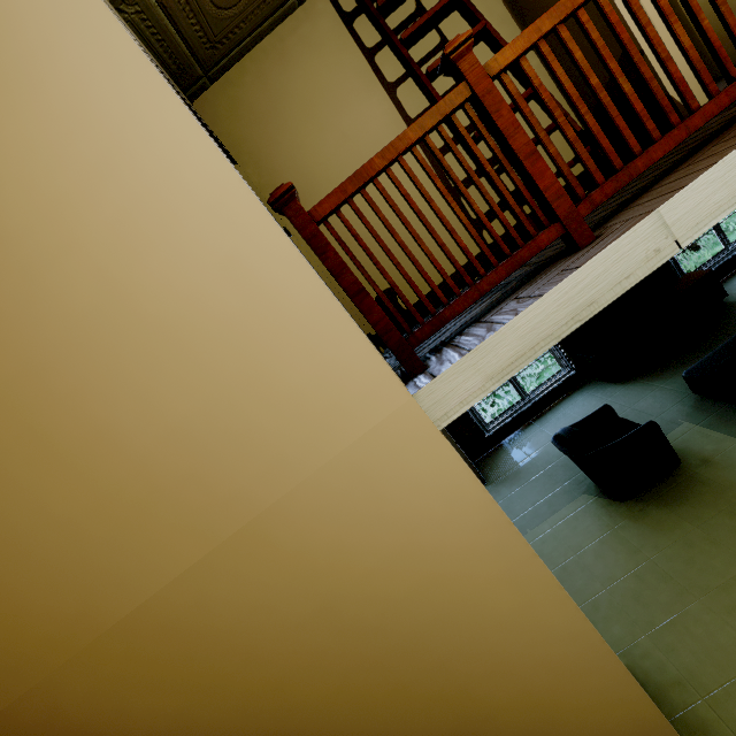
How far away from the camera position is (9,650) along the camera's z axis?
1714mm

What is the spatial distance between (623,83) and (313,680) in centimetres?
313

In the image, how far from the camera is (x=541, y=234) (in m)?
1.74

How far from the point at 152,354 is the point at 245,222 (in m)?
0.67

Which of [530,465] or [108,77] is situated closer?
[108,77]

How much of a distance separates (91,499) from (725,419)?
5.77 m

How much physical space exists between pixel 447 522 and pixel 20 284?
2046mm

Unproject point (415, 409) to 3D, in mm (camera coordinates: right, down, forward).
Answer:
(205, 180, 1577)

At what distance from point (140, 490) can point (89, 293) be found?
856 millimetres

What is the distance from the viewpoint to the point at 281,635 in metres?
1.72

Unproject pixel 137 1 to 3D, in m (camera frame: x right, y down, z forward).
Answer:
(-1.45, -2.30, 2.31)

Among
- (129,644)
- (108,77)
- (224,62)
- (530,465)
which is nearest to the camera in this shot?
(108,77)

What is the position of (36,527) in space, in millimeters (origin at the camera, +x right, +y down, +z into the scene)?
(-1469, 705, 1629)

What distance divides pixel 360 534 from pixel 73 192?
1828 millimetres

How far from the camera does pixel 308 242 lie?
1.72m

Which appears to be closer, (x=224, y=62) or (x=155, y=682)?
(x=155, y=682)

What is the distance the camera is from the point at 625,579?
3414 mm

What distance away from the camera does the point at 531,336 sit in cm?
155

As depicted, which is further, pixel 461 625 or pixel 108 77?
pixel 461 625

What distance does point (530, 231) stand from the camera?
175 cm

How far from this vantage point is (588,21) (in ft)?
5.35

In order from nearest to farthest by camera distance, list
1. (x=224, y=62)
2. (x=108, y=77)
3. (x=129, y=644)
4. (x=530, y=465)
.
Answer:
(x=108, y=77) < (x=129, y=644) < (x=224, y=62) < (x=530, y=465)

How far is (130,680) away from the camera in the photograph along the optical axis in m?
1.75
